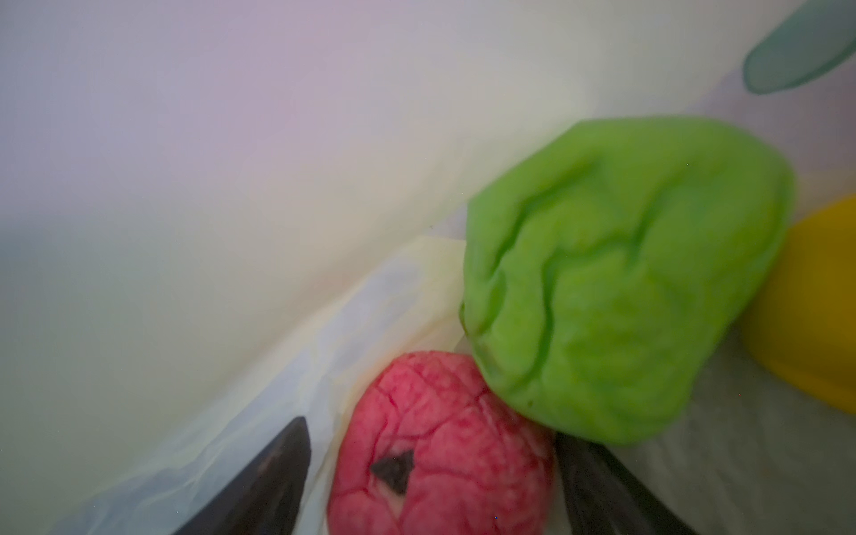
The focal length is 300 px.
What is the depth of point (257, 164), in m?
0.181
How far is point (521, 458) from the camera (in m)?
0.072
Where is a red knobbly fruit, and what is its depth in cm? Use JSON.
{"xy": [440, 463], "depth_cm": 7.3}
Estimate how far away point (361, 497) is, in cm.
8.0
